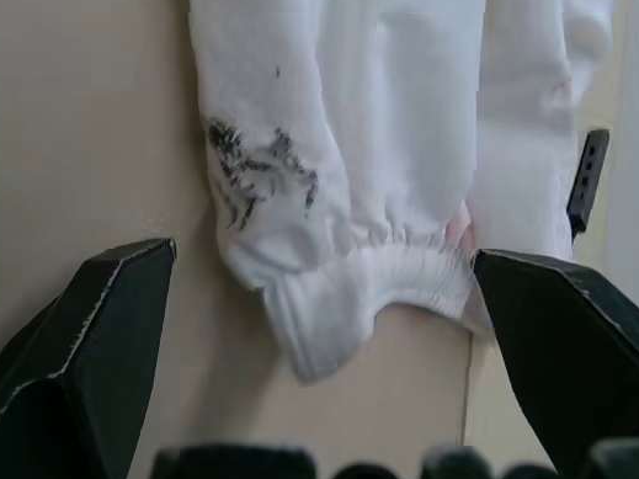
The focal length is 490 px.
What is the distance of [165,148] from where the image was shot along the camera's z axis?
0.330 ft

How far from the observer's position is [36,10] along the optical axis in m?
0.079

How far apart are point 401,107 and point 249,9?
5.2 cm

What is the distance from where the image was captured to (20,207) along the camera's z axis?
80 millimetres

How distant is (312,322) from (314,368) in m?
0.011

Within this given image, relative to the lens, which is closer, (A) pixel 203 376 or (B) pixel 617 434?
(B) pixel 617 434

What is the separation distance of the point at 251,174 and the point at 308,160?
1.1 centimetres

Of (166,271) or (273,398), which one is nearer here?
(166,271)

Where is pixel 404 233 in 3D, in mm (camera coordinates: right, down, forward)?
(23, -2, 133)

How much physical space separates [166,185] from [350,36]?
2.02 inches

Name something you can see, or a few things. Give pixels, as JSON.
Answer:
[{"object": "waistband", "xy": [379, 285]}]

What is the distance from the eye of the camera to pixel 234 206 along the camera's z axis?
0.297 ft

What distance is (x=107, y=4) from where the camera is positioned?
8.8cm

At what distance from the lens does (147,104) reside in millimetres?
96

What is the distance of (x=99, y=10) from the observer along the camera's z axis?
0.284ft

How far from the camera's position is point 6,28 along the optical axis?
0.076 meters

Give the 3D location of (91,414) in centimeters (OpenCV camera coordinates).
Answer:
(-2.9, 2.2, 6.0)

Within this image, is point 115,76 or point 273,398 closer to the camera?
point 115,76
